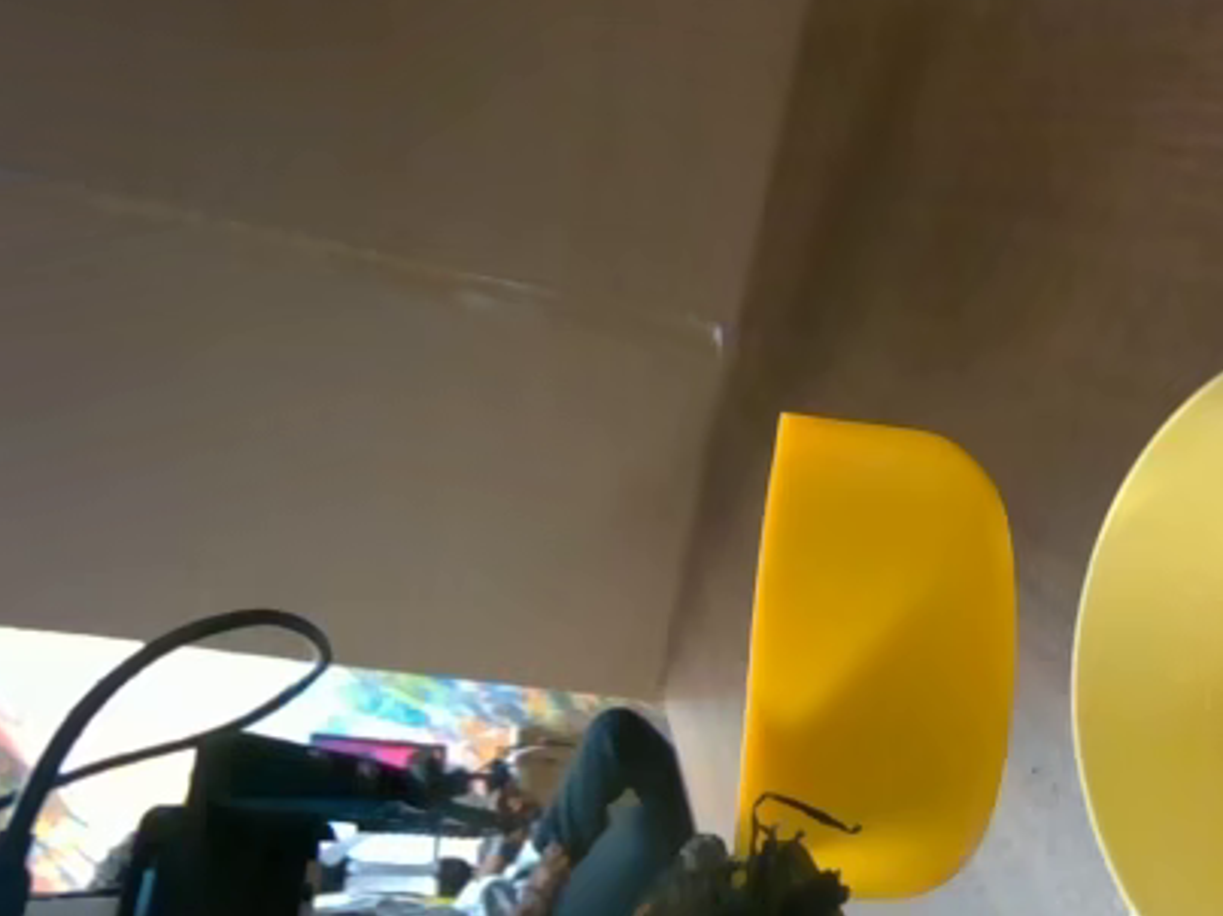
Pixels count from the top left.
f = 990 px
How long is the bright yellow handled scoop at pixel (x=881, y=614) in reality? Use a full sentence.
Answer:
Taking its longest dimension, the bright yellow handled scoop at pixel (x=881, y=614) measures about 6.1 cm.
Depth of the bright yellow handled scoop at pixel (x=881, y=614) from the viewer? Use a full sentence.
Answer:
The distance from the camera to the bright yellow handled scoop at pixel (x=881, y=614) is 12.1 cm.
